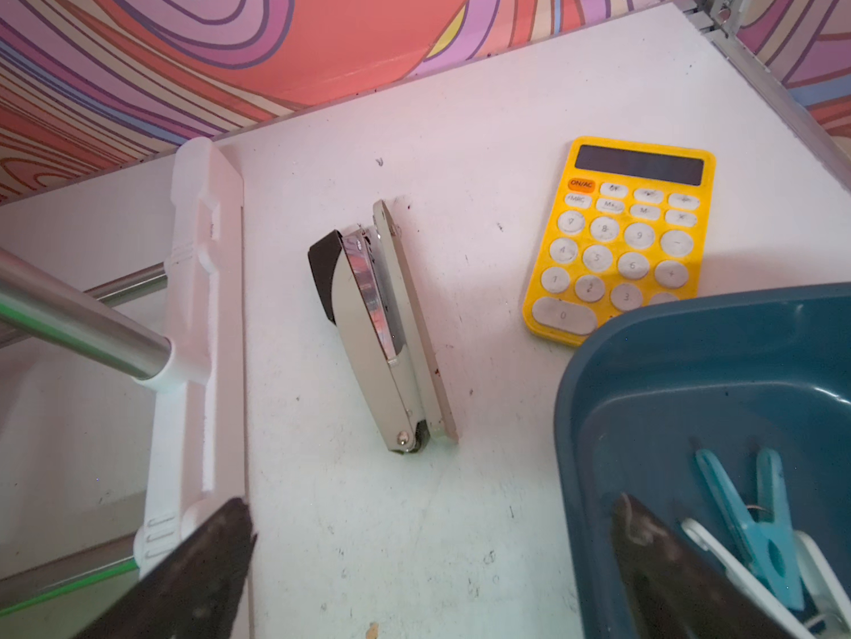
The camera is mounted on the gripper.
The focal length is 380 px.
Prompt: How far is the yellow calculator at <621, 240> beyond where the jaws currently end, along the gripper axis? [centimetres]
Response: 16.0 cm

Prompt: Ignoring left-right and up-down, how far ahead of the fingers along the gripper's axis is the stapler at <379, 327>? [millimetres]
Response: 129 mm

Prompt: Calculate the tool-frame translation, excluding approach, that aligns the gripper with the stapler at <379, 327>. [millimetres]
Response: 30 mm left, then 23 mm down

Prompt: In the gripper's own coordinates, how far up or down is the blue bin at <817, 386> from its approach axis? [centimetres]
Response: 2.7 cm down

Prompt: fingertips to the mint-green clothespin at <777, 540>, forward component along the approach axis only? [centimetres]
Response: 3.7 cm

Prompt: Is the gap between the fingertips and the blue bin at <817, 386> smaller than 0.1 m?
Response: no

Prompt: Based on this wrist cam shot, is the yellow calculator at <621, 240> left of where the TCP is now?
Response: no

